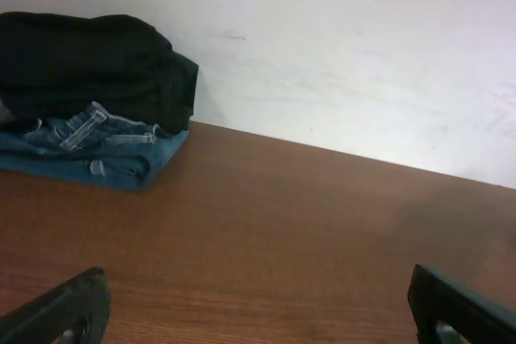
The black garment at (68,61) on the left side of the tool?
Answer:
yes
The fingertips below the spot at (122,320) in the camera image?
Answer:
No.
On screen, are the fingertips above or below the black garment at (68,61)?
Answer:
In the image, the fingertips are below the black garment at (68,61).
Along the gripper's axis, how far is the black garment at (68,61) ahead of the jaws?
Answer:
About 309 mm, forward only.
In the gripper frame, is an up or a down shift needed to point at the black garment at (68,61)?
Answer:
You'd move up.
